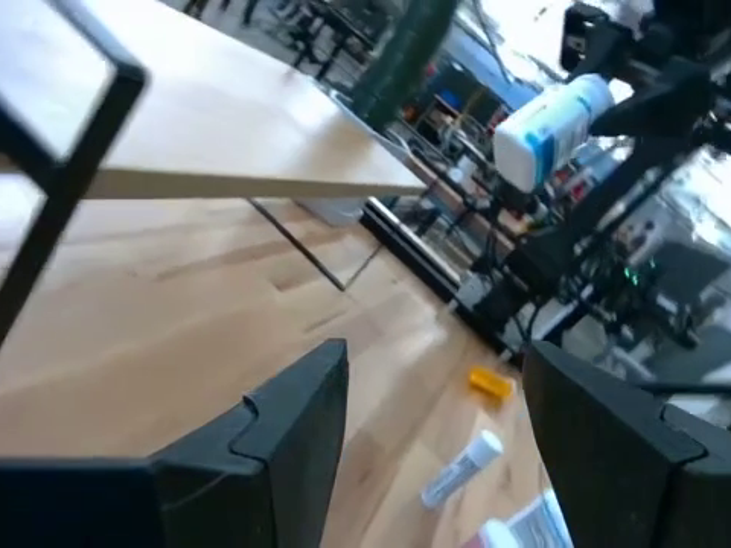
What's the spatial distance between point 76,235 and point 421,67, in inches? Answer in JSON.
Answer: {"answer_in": 18.1}
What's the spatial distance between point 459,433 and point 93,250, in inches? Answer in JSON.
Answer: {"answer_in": 13.6}
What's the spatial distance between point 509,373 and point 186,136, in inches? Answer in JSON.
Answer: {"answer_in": 23.7}
